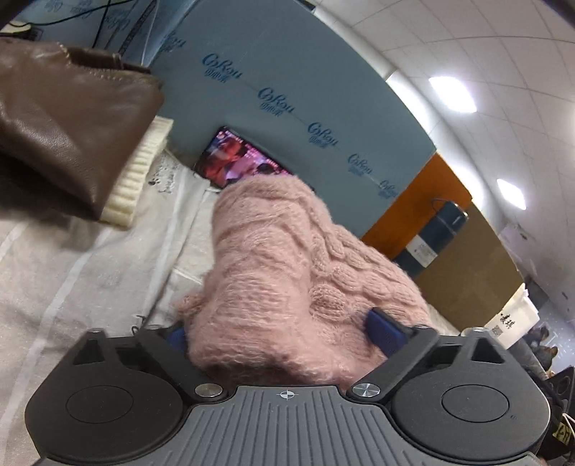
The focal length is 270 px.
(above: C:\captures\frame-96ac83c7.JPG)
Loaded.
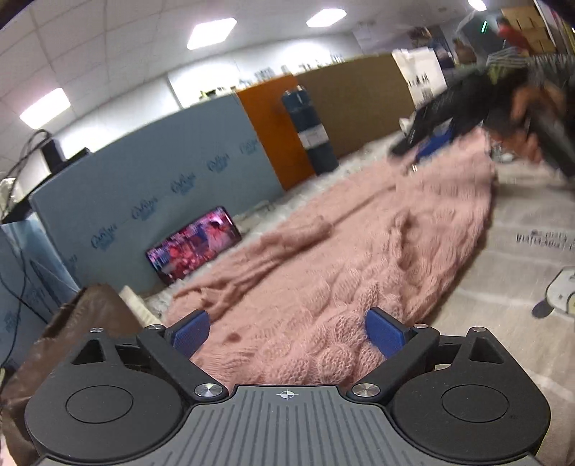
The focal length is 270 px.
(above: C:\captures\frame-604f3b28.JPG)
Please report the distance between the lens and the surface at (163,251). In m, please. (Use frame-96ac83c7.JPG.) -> 0.17 m
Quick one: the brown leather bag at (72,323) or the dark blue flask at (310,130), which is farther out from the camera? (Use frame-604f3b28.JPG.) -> the dark blue flask
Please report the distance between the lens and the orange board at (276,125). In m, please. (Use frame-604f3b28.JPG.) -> 0.62 m
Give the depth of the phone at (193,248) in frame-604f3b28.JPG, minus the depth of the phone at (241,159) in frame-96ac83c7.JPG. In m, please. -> 0.10 m
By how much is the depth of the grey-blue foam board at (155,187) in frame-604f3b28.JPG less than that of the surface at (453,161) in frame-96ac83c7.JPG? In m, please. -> 3.62 m
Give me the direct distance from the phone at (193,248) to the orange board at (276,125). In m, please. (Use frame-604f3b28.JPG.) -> 0.38 m
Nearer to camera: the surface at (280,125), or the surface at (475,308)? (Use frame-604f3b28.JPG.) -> the surface at (475,308)
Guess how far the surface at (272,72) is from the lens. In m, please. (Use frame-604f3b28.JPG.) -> 4.08 m
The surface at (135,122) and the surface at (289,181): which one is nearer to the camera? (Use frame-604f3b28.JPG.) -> the surface at (289,181)
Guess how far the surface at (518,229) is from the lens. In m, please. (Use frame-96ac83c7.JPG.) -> 4.35 m
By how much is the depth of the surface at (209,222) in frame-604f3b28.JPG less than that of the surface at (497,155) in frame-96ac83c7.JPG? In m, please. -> 2.61 m
